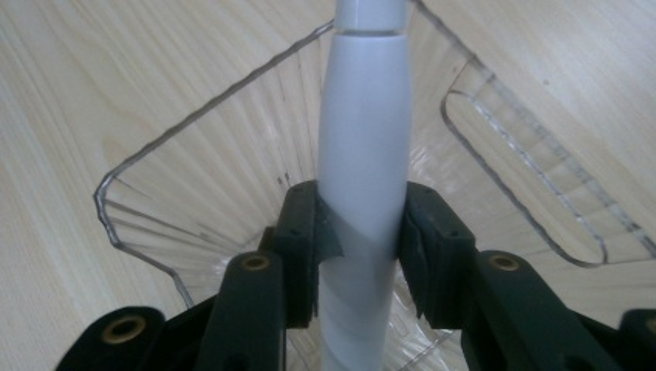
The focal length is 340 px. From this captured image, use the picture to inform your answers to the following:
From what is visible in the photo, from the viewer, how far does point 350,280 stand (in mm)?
88

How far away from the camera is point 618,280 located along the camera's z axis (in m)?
0.18

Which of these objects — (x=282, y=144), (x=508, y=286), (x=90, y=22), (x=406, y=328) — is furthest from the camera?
(x=90, y=22)

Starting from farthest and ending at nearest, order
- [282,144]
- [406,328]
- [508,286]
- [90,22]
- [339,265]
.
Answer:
[90,22] > [282,144] > [406,328] > [339,265] > [508,286]

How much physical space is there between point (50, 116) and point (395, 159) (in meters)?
0.22

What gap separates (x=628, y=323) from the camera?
0.186ft

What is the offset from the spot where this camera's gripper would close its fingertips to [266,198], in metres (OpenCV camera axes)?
(-0.042, 0.001, 0.073)

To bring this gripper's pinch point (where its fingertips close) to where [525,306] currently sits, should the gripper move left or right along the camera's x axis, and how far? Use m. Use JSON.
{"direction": "right", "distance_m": 0.024}

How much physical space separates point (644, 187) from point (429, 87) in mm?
136

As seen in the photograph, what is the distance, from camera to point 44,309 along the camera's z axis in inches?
6.59

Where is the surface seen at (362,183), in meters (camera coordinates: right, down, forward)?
(0.009, 0.000, 0.082)

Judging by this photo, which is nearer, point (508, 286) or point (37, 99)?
point (508, 286)

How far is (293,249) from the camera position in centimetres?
7.1

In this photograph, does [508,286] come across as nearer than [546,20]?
Yes

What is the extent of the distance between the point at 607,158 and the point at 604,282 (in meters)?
0.07

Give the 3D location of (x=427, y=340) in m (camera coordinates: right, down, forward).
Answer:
(0.050, 0.077, 0.166)

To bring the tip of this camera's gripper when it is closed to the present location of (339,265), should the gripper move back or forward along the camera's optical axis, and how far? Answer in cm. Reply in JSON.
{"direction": "back", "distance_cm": 2.4}

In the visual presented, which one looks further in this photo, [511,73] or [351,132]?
[511,73]

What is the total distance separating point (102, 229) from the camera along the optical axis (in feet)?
0.59

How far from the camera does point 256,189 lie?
0.613ft

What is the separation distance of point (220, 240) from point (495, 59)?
20.3cm

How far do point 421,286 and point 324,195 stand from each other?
3.2 cm

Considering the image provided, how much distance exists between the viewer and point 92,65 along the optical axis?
20.7 cm

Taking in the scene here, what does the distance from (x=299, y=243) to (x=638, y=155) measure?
0.23m

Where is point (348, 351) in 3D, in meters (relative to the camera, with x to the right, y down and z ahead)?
(0.006, 0.046, 0.093)

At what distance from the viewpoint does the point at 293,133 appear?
0.647 ft

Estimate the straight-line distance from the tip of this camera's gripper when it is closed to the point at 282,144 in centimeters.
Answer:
9.5
